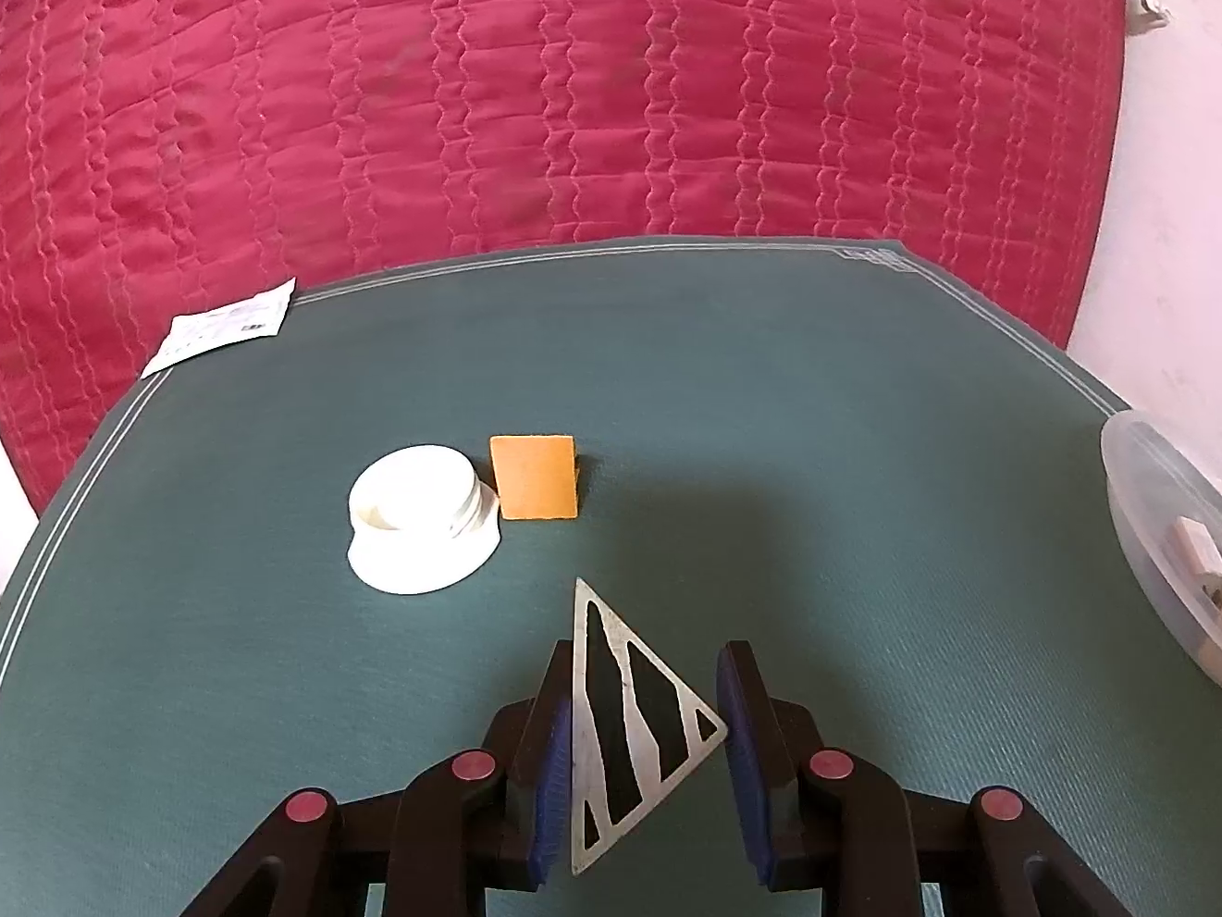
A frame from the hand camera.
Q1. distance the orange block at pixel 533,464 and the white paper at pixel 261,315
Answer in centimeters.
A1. 37.7cm.

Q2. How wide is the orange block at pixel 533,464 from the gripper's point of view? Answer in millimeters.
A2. 30mm.

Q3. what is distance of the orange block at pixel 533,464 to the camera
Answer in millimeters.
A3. 201mm.

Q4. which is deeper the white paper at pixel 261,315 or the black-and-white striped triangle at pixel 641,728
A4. The white paper.

